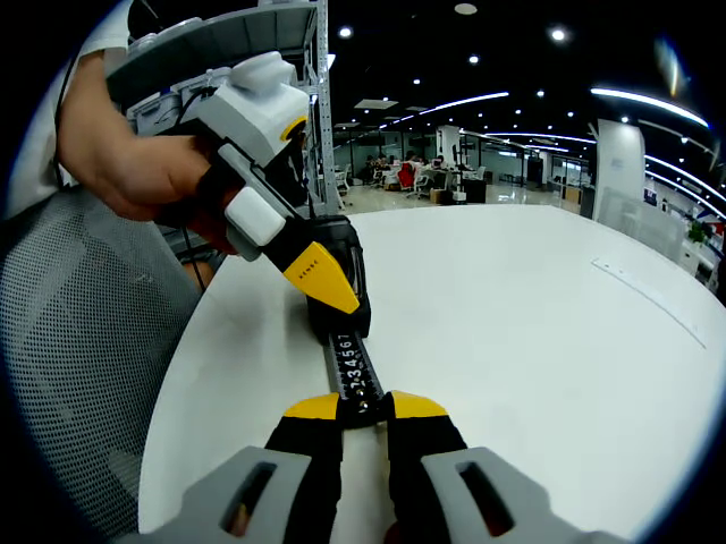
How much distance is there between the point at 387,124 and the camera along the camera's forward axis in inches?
214.47

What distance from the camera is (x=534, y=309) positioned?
192 millimetres

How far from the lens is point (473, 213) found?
0.564 meters

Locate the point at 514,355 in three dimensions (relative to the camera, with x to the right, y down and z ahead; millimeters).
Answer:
(109, 56, 148)

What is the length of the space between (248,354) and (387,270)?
0.182 metres

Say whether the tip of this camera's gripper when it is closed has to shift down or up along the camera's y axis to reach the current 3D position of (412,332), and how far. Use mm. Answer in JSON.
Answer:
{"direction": "up", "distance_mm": 20}

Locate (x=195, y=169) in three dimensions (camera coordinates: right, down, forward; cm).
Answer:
(-11.0, -7.1, 11.3)

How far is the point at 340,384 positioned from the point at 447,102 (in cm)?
628.7

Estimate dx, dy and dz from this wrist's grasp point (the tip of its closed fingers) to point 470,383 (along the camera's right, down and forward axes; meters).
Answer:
(0.062, 0.005, 0.008)

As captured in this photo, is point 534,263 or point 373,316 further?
point 534,263

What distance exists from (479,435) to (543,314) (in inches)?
5.79

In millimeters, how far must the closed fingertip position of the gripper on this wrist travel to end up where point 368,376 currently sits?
9

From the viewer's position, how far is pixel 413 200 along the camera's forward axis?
4.472 m

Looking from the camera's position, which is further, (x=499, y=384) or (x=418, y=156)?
(x=418, y=156)

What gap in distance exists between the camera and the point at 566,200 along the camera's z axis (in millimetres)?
4160

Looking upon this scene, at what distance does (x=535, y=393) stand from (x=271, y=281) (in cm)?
29.0

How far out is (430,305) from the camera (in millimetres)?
216

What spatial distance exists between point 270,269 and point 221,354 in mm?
168

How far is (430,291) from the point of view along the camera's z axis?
23.8 cm

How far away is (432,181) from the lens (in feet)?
15.039

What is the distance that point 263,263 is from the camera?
33.5 cm

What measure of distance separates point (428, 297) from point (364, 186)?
6.200m

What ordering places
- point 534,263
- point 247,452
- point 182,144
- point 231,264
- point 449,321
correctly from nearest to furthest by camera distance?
point 247,452, point 182,144, point 449,321, point 534,263, point 231,264

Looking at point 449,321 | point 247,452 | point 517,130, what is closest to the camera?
point 247,452

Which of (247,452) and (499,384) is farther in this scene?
(499,384)

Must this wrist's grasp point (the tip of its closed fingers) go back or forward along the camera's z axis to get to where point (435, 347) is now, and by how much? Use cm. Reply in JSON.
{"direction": "forward", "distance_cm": 4.2}

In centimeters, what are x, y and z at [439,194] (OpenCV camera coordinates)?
(138.3, -164.8, 425.6)
